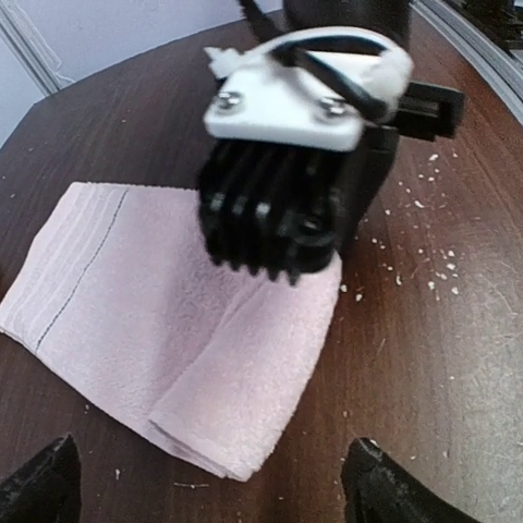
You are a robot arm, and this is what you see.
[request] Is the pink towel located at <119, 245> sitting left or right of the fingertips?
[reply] My answer: left.
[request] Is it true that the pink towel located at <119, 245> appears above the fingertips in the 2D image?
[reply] Yes.
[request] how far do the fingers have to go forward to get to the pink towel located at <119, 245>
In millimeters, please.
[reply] Something like 178 millimeters.
